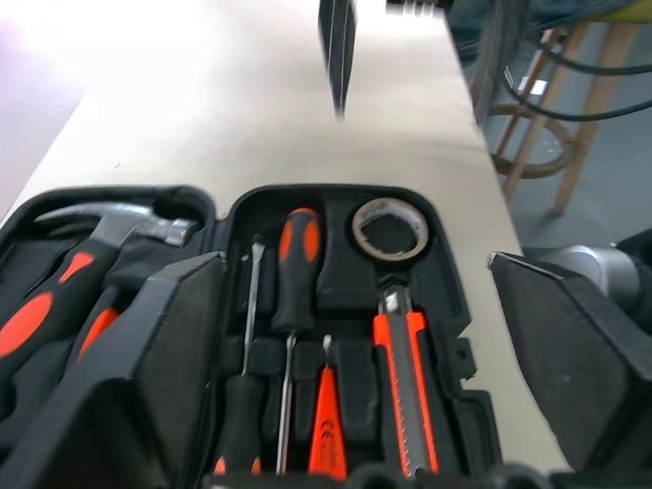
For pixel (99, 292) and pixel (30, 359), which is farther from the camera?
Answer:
Probably pixel (99, 292).
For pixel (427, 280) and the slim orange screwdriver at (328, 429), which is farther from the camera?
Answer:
Probably pixel (427, 280).
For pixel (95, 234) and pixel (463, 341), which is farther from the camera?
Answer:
Probably pixel (95, 234).
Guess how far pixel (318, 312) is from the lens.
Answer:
I'd say 8.8 inches.
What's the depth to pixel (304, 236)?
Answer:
That's 9.8 inches.
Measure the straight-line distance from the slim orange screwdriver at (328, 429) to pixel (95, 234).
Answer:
About 7.2 inches apart.
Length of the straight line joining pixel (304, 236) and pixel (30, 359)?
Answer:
About 6.0 inches apart.
